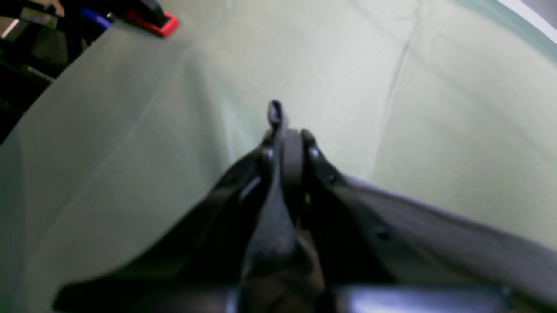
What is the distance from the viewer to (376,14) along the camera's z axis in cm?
33.3

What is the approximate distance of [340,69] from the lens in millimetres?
289

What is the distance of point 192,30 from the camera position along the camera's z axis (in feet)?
0.95

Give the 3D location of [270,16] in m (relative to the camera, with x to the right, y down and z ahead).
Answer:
(-0.016, -0.189, 0.313)

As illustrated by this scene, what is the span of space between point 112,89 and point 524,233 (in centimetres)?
44.4

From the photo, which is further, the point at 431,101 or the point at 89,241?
the point at 431,101

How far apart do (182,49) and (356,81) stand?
0.687 feet

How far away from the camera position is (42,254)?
187 millimetres

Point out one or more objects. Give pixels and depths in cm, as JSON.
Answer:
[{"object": "table", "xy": [348, 64], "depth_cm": 29.3}]

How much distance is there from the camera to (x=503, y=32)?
346 mm

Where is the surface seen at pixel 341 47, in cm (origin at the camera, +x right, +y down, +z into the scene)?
(7.5, -14.3, 30.3)

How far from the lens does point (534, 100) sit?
0.30 meters

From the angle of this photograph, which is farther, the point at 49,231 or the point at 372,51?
the point at 372,51

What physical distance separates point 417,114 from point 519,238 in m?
0.15

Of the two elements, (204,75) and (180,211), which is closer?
(180,211)

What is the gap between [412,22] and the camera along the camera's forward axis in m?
0.34

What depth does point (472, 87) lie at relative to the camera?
29.8cm

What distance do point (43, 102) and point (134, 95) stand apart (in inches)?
3.49
